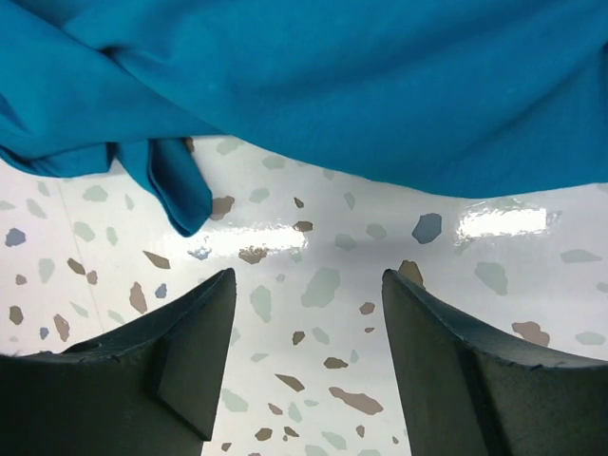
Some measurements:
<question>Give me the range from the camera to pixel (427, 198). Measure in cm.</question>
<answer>roughly 17 centimeters</answer>
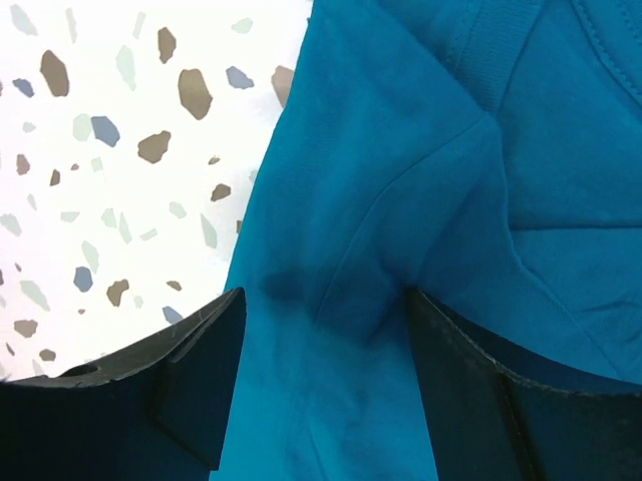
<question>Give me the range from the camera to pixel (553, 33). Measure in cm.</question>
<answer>roughly 11 centimeters</answer>
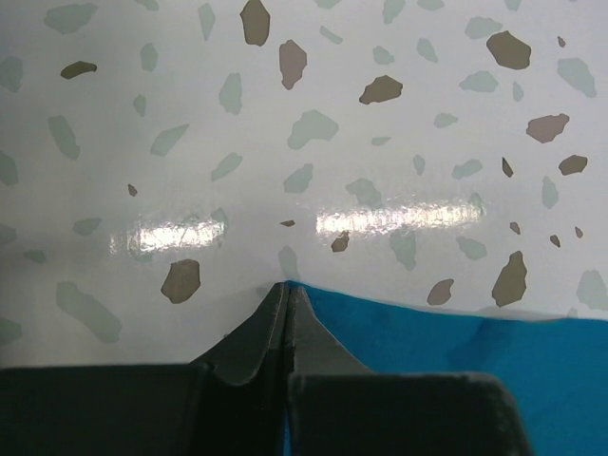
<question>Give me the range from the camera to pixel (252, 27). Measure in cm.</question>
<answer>roughly 15 centimeters</answer>
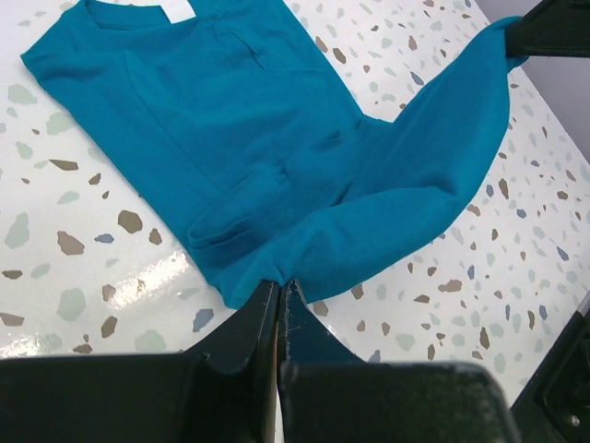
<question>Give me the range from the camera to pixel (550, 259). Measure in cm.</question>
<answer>roughly 42 centimeters</answer>
